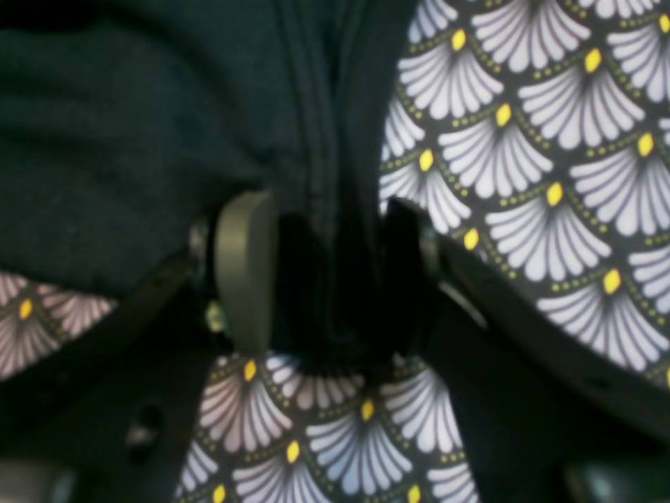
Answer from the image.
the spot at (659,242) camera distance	11.1 cm.
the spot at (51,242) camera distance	11.7 cm.
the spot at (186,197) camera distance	11.5 cm.
